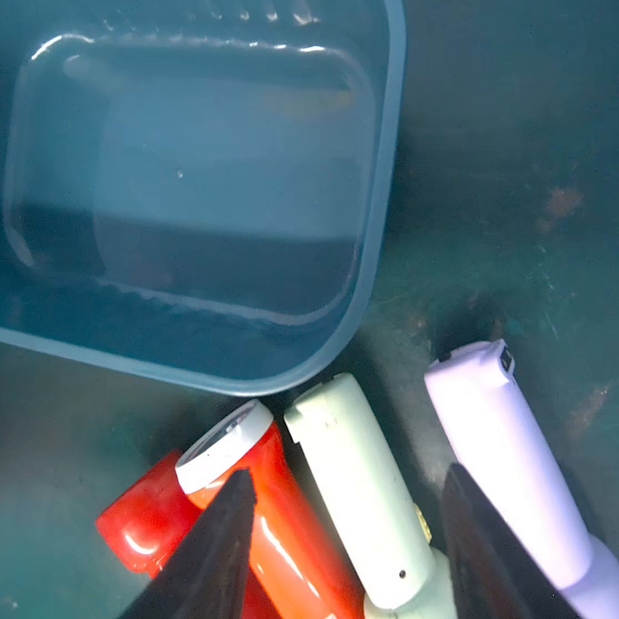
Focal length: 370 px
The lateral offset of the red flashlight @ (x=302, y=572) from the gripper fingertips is two centimetres to the left.
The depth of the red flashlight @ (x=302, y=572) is eighteen centimetres.
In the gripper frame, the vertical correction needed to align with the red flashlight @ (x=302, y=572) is ten centimetres down.
